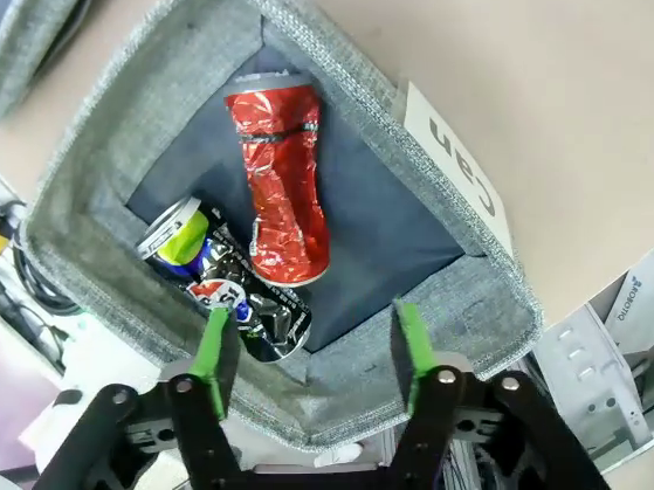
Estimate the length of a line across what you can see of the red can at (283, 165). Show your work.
True span ≈ 12.9 cm
Endpoints: (268, 74), (303, 284)
Apparent span = √((303 - 268)² + (284 - 74)²) = 213 px
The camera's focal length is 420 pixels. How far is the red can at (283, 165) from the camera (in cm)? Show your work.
Depth = focal length × true span / apparent span = 420 × 12.9 / 213 = 25.4 cm
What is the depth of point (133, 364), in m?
0.510
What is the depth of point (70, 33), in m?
0.225
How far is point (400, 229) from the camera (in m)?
0.293
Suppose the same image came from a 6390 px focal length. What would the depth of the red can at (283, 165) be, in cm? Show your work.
Depth = focal length × true span / apparent span = 6390 × 12.9 / 213 = 387.0 cm
